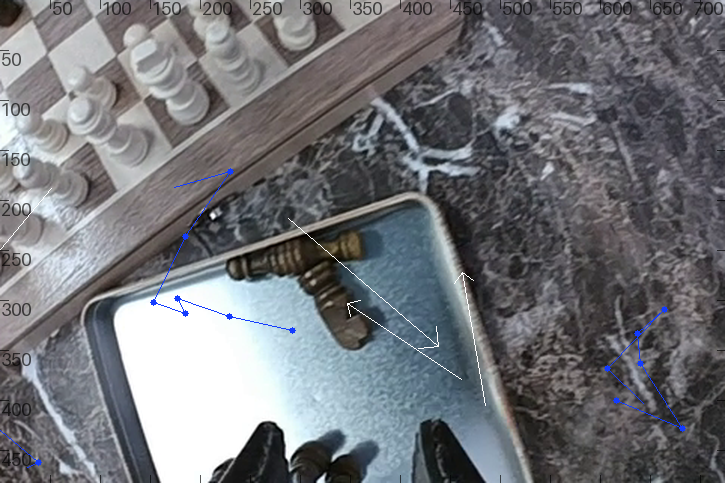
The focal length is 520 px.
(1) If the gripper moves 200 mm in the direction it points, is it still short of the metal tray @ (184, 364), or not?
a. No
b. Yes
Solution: a. No
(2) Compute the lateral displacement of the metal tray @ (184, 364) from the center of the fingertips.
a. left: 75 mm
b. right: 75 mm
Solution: a. left: 75 mm
